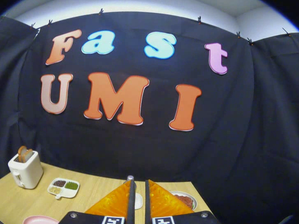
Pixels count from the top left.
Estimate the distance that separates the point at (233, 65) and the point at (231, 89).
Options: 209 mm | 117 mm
209 mm

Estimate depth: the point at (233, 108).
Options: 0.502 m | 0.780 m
0.780 m

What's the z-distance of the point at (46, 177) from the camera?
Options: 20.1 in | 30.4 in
20.1 in

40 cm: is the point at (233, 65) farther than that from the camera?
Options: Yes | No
Yes

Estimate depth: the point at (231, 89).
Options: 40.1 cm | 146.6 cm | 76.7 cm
76.7 cm

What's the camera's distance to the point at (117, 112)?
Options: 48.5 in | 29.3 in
29.3 in

